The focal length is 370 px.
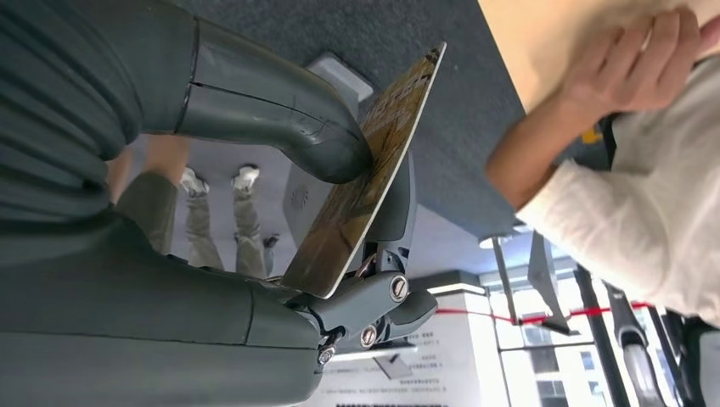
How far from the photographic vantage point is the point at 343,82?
1.434 meters

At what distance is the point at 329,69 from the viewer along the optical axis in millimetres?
1369

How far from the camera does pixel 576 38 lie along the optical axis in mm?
394

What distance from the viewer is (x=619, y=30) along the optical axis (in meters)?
0.380

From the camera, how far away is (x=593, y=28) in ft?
1.258
